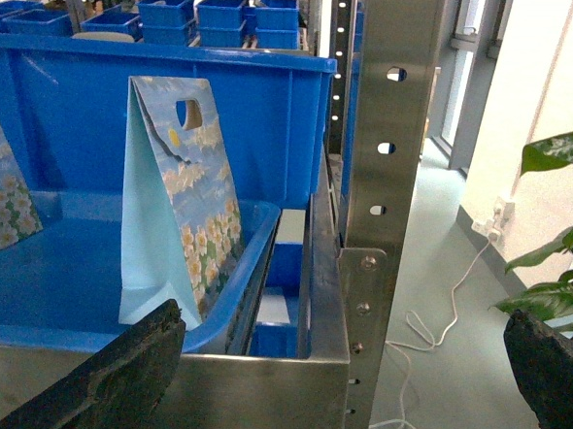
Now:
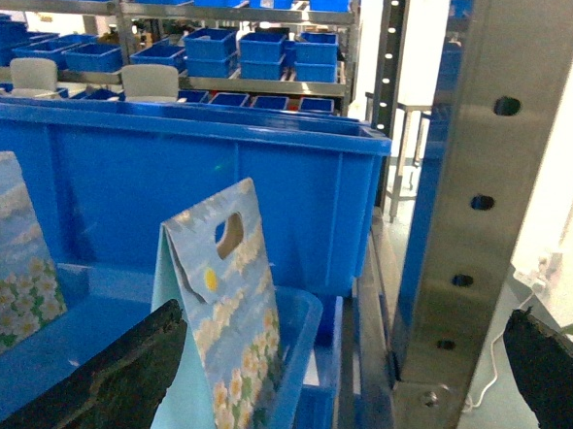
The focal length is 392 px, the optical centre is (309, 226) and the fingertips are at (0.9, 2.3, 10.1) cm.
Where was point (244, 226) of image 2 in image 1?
[202, 115]
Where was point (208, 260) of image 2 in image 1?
[170, 122]
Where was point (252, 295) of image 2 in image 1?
[213, 178]
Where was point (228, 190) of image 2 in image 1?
[187, 79]
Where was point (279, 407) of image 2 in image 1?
[239, 276]
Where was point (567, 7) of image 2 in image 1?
out of view
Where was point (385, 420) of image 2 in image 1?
[333, 286]
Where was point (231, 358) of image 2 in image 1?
[196, 215]
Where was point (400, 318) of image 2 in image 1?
[342, 197]
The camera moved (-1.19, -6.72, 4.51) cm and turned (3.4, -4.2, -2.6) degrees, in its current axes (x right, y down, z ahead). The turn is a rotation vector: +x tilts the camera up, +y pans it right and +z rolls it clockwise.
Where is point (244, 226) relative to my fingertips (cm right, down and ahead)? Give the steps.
Match in image 1: (202, 115)
Lens distortion: small
Corrected for the turn = (202, 115) rotated by (-3.4, 4.2, 2.6) degrees = (238, 137)
Shift in y = 137 - 226 = -89 px
Pixels from centre = 137 - 226 = -89 px
Depth = (focal length · move down - pixels from centre · move ahead) / shift = (392 · (-6.72) - (-89) · 4.51) / (-89) = (-2634.24 - (-401.39)) / (-89) = -2232.85 / (-89) = 25.1 cm
Right of the camera = (x - centre x) · depth / focal length = (244 - 309) · 25.1 / 392 = -4.2 cm
Down from the camera = (y - centre y) · depth / focal length = (226 - 226) · 25.1 / 392 = 0.0 cm
From the fingertips = (right, down, depth) - fingertips = (-4.2, 0.0, 25.1) - (0.9, 2.3, 10.1) = (-5.1, -2.3, 15.0) cm
Between the fingers? no
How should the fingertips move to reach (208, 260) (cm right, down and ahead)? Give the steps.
Match in image 1: (170, 122)
Lens distortion: small
Corrected for the turn = (170, 122) rotated by (-3.4, 4.2, 2.6) degrees = (207, 143)
Shift in y = 143 - 260 = -117 px
Pixels from centre = 143 - 226 = -83 px
Depth = (focal length · move down - pixels from centre · move ahead) / shift = (392 · (-6.72) - (-83) · 4.51) / (-117) = (-2634.24 - (-374.33)) / (-117) = -2259.91 / (-117) = 19.3 cm
Right of the camera = (x - centre x) · depth / focal length = (208 - 309) · 19.3 / 392 = -5.0 cm
Down from the camera = (y - centre y) · depth / focal length = (260 - 226) · 19.3 / 392 = 1.7 cm
From the fingertips = (right, down, depth) - fingertips = (-5.0, 1.7, 19.3) - (0.9, 2.3, 10.1) = (-5.9, -0.6, 9.2) cm
Between the fingers? no
